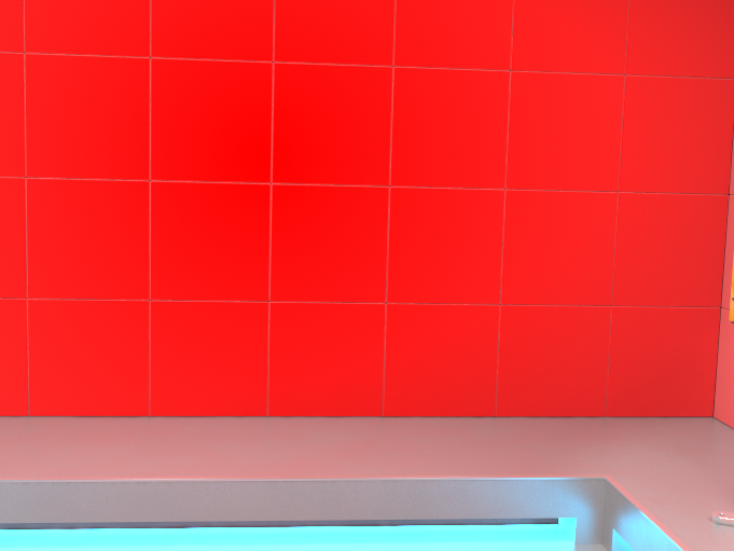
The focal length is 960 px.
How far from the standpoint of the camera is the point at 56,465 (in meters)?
3.40

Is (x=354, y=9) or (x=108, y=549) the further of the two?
(x=354, y=9)

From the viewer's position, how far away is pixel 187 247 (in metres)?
3.99

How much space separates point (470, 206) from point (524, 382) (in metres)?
0.81

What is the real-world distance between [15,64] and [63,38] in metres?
0.22

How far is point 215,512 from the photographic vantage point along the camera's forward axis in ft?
10.9

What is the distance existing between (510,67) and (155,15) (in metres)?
1.48

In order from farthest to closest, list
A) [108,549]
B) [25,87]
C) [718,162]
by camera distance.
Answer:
[718,162] → [25,87] → [108,549]

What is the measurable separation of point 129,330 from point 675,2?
2697 millimetres

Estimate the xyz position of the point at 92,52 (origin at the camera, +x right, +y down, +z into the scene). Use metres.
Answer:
(-1.11, -0.90, 3.85)

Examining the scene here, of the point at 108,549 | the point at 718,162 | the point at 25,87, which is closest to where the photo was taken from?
the point at 108,549

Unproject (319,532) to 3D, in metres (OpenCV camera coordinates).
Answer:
(-0.17, 0.94, 3.51)

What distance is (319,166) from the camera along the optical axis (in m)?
4.00

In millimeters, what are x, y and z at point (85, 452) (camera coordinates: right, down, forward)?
(-1048, 658, 3555)

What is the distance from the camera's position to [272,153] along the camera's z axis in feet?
13.0

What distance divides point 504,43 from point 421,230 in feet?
2.81

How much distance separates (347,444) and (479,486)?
23.3 inches

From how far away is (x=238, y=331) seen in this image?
405 cm

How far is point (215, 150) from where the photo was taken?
13.0 ft

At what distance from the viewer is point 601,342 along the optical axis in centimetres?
423

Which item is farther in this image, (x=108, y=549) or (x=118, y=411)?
(x=118, y=411)

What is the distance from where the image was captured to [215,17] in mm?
3883

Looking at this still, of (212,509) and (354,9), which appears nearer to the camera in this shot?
(212,509)
